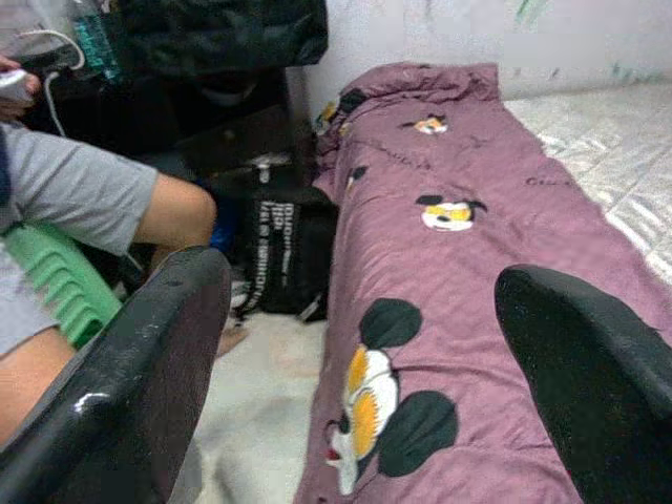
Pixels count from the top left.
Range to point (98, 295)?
about 820 mm

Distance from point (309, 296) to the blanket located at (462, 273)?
about 617 mm

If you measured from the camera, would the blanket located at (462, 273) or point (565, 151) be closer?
the blanket located at (462, 273)

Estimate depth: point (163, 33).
about 940 mm

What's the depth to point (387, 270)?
about 693 mm

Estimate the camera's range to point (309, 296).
about 1202 mm

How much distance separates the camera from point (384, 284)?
about 670 mm

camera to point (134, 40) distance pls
about 973 mm

